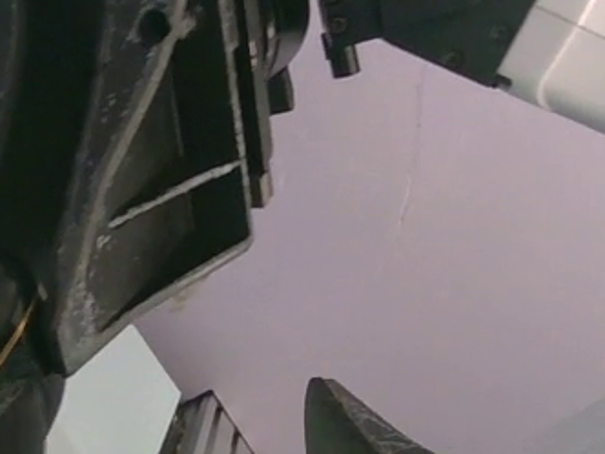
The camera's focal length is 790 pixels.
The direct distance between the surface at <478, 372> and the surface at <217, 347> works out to 23.1 centimeters.
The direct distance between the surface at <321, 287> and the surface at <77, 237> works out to 53.9 centimeters.
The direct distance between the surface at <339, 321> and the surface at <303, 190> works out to 12.2 centimeters.
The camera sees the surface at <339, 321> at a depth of 70.2 centimeters.
